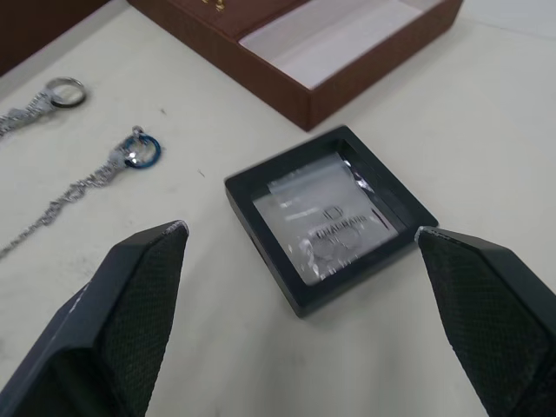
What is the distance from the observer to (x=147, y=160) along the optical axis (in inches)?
7.26

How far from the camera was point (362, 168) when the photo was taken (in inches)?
6.48

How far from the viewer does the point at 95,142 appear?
0.635ft

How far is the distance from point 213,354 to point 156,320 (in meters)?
0.06

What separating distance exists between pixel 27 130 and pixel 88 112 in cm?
3.6

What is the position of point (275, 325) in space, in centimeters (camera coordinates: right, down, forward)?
(-0.1, 4.7, 13.7)

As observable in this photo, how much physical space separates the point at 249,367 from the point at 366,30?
231 millimetres

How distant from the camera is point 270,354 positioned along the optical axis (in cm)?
13.1

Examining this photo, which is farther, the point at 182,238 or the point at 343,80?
the point at 343,80

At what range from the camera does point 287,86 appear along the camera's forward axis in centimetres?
18.3

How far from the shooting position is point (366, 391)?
0.12 metres

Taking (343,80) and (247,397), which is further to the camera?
(343,80)

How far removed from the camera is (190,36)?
23.0cm

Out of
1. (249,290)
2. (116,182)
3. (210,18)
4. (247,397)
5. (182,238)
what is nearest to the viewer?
(182,238)

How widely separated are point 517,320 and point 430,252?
3.5 cm

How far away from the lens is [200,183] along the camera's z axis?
17.6cm

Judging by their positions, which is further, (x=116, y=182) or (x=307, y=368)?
(x=116, y=182)

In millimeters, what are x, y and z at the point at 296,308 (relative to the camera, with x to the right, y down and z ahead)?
(7, 38, 131)

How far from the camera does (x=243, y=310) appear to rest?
0.462 ft

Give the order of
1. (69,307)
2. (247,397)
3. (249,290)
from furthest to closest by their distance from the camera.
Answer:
(249,290) > (247,397) > (69,307)

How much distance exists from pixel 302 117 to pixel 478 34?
158 mm

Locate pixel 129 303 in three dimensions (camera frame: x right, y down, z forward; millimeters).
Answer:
(-28, 18, 65)
